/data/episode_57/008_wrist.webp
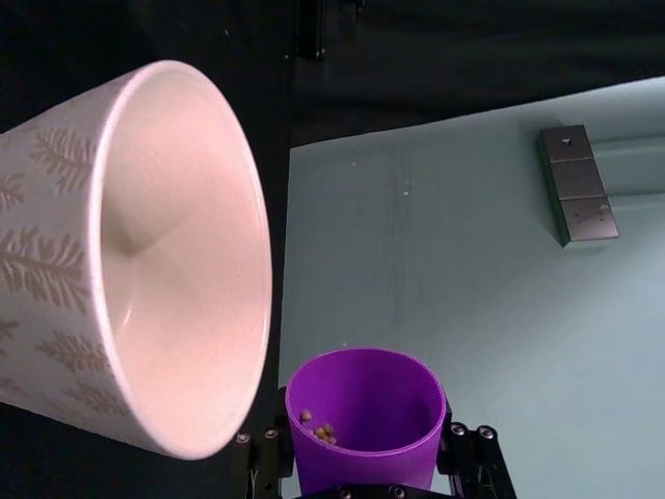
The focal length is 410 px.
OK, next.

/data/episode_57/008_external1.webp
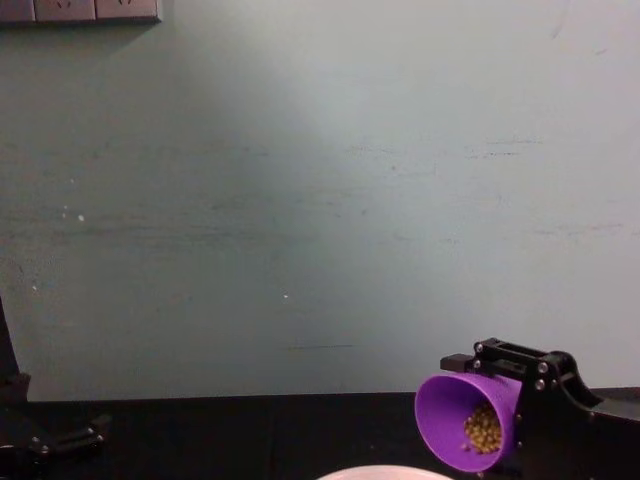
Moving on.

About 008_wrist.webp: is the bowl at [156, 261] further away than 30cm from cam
No

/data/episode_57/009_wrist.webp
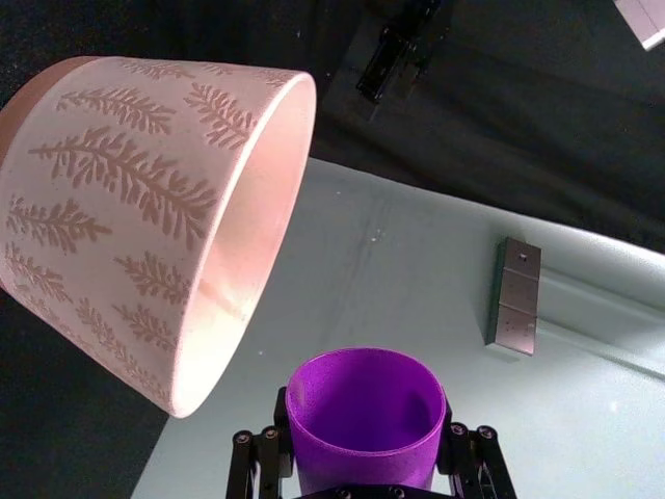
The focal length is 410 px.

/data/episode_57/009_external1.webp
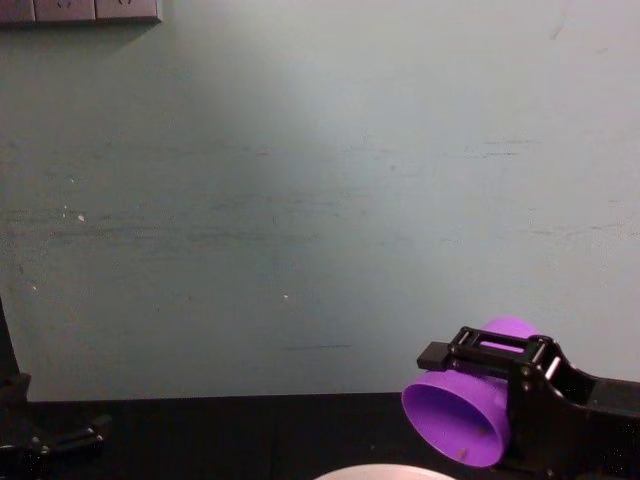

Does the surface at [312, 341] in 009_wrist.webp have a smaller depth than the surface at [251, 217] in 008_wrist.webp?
No

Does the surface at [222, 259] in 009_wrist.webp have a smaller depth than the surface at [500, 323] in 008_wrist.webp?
Yes

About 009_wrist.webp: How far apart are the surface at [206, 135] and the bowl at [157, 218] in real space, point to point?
2.4cm

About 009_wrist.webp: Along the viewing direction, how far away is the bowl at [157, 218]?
9.9cm

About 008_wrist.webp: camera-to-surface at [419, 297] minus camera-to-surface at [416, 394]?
62.8cm

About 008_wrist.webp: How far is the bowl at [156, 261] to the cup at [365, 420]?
12.6cm

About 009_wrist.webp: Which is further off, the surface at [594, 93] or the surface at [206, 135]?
The surface at [594, 93]

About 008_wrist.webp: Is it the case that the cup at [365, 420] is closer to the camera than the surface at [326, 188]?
Yes

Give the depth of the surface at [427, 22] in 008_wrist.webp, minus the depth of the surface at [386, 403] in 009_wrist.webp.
61.4cm

